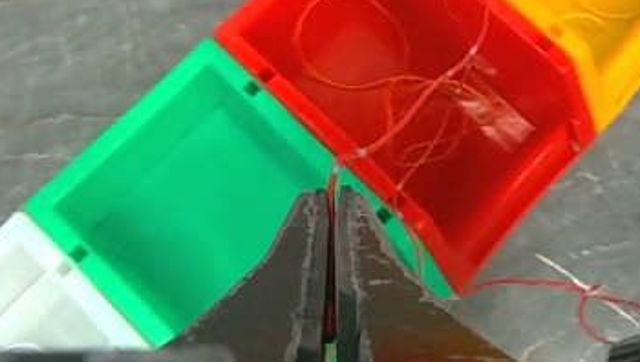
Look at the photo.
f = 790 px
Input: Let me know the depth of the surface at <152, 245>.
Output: Around 447 mm.
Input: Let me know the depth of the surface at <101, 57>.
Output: 468 mm.
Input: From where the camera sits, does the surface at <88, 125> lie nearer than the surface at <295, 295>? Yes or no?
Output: No.
